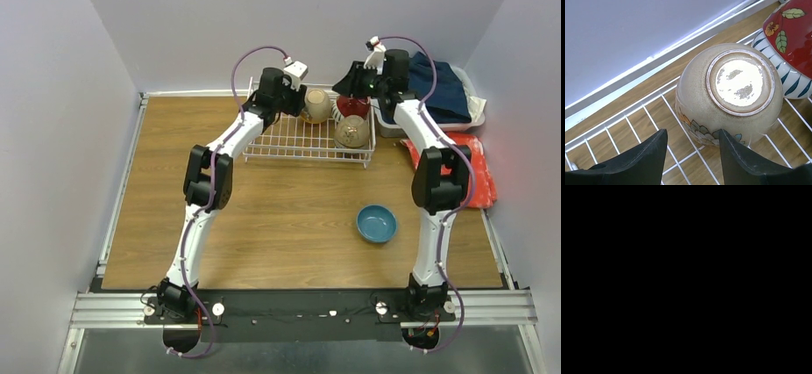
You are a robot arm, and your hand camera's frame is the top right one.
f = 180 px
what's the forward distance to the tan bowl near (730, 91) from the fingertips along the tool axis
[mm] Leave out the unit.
24
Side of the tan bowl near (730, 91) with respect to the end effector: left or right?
right
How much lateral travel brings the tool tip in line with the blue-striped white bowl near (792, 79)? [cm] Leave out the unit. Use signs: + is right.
10.8
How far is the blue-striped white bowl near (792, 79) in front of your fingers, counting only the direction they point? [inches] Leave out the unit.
2.8
